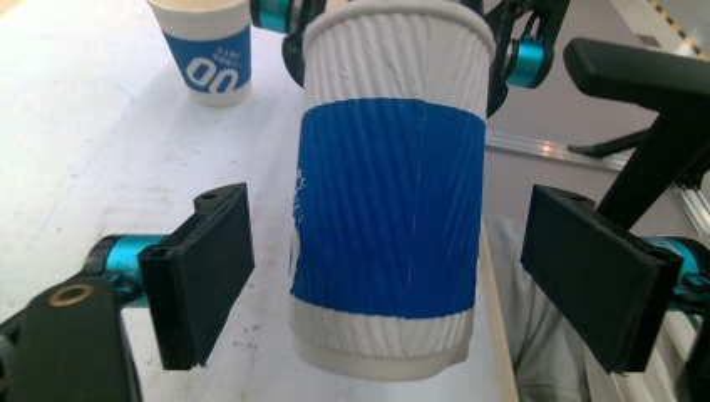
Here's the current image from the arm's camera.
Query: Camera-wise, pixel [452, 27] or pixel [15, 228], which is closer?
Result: Pixel [452, 27]
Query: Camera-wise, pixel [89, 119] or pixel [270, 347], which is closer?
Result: Pixel [270, 347]
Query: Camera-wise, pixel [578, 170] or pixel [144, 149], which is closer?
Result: Pixel [144, 149]
